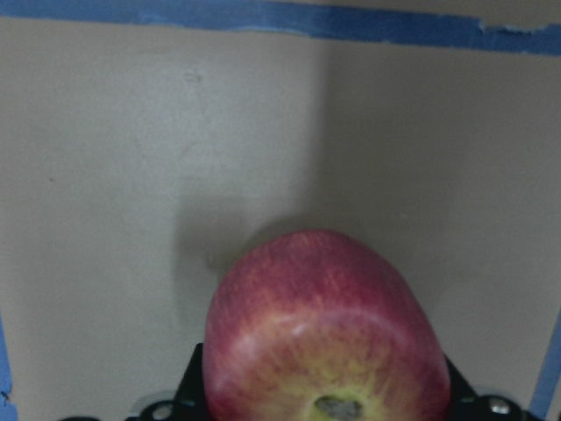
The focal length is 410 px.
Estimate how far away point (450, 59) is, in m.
0.14
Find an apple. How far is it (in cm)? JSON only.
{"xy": [320, 335], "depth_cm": 11.1}
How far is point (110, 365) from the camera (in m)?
0.18
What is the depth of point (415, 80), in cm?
14.1
